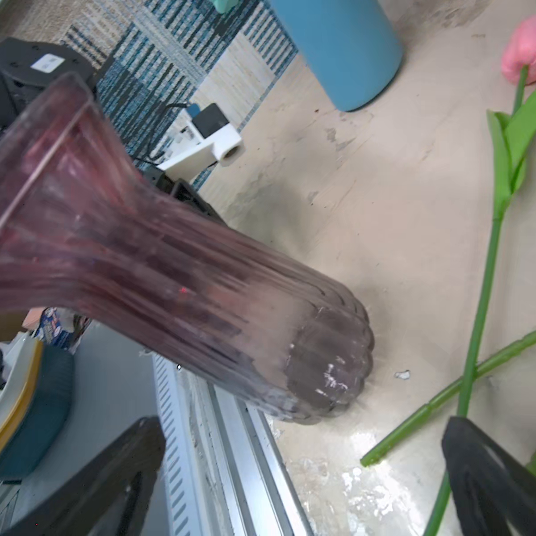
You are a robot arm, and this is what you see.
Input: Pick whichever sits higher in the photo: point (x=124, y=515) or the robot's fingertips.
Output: In the photo, the robot's fingertips appear higher than point (x=124, y=515).
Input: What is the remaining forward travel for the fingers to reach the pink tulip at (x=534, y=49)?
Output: 19.4 cm forward.
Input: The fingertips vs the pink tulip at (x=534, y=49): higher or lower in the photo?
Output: In the photo, the fingertips appear lower than the pink tulip at (x=534, y=49).
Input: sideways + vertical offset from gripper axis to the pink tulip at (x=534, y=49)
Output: The gripper should go 16.4 cm to the right and 12.1 cm up.
